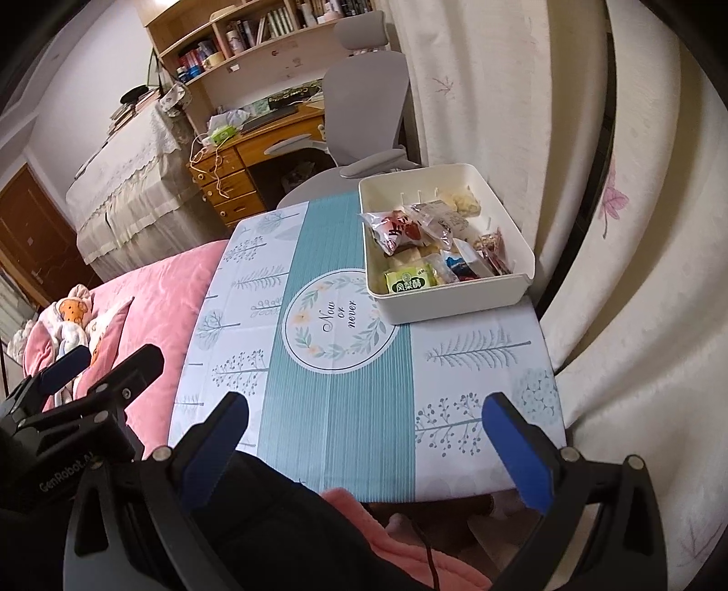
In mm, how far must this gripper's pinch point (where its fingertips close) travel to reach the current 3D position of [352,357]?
276

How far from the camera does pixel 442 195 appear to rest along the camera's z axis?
539mm

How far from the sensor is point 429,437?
1.040ft

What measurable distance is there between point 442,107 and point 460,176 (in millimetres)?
175

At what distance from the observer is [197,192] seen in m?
1.38

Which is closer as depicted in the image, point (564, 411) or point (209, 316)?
point (564, 411)

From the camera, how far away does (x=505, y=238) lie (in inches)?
16.25

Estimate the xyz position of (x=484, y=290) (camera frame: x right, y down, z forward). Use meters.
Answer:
(0.147, -0.029, 0.320)

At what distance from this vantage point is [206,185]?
1.28 meters

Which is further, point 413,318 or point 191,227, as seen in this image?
point 191,227

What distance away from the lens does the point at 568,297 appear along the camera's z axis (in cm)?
27.7

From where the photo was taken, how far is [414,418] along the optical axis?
335 millimetres

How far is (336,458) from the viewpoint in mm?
327

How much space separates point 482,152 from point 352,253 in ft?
1.24

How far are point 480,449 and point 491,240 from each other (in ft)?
1.04

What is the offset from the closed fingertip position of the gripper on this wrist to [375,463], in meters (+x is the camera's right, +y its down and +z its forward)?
(0.012, 0.151, 0.184)

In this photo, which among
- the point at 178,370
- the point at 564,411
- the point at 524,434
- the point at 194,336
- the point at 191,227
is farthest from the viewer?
the point at 191,227

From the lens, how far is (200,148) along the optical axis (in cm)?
123.2

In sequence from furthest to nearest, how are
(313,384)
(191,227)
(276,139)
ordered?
1. (191,227)
2. (276,139)
3. (313,384)

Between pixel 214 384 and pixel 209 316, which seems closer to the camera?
pixel 214 384

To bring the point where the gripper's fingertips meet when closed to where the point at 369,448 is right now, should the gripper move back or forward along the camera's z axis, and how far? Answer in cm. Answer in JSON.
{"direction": "forward", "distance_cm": 19.6}

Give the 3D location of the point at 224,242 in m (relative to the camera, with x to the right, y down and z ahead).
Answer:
(-0.527, -0.268, 0.920)

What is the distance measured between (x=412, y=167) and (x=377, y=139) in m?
0.17

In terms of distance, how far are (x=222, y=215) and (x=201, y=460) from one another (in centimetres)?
176.5

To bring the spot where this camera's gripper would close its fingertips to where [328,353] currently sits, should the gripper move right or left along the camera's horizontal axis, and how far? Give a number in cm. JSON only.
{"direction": "left", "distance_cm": 5.6}

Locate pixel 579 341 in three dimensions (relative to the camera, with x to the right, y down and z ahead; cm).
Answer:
(28.1, 3.6, 28.3)

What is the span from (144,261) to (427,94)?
2.09 meters
